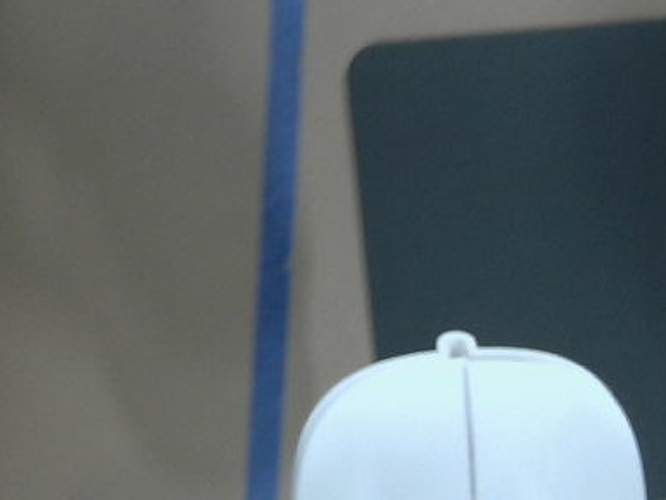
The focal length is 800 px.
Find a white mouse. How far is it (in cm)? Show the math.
Location: (470, 476)
Endpoints: (295, 471), (640, 471)
Size in pixels = 640 - 295 = 345 px
Physical size ≈ 5.3 cm
Depth = focal length * physical size / size in pixels = 800 * 5.3 / 345 = 12.3 cm
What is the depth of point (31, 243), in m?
0.217
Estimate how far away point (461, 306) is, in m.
0.255
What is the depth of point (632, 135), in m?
0.268
